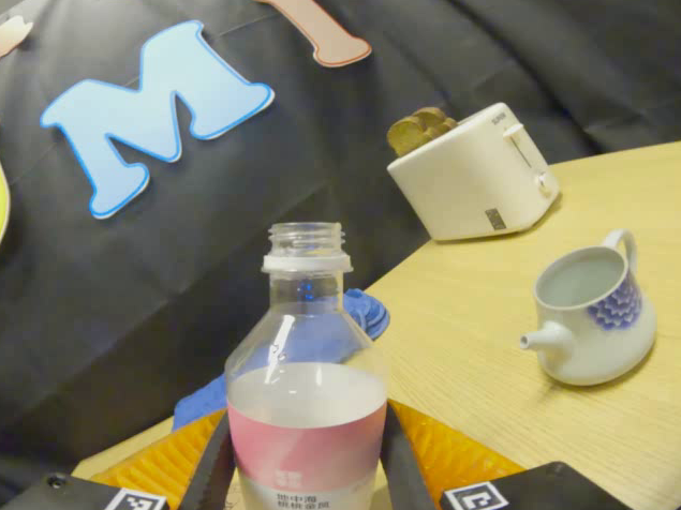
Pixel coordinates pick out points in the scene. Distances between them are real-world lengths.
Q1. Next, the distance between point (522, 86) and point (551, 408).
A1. 73.8 centimetres.

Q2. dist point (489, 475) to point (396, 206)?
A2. 57.5 centimetres.

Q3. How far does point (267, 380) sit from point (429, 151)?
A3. 41.7 centimetres.

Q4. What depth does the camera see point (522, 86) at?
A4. 59.9 centimetres.

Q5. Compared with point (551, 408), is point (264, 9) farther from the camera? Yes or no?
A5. Yes.

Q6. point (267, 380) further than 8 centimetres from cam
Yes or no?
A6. Yes.

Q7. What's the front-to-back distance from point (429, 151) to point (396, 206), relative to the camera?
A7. 18.5 centimetres.

